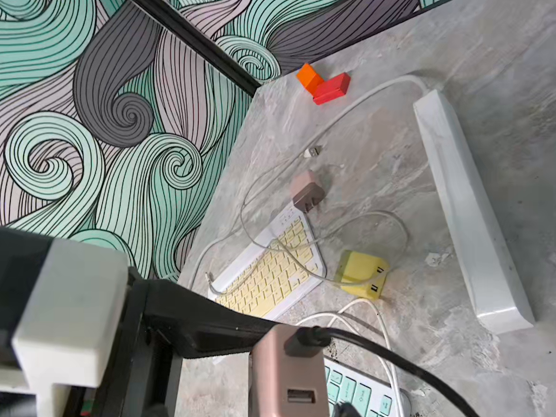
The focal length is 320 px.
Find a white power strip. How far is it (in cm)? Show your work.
Location: (470, 214)
Opposite edges: (427, 92), (510, 332)
Size in pixels = √((510 - 427)² + (332 - 92)²) = 254 px
True size ≈ 21.4 cm
Distance = focal length · true size / size in pixels = 320 · 21.4 / 254 = 27.0 cm
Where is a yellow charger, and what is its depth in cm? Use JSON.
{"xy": [361, 273], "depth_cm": 32.7}
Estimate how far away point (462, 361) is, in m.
0.254
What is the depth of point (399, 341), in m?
0.297
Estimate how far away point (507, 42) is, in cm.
31.2
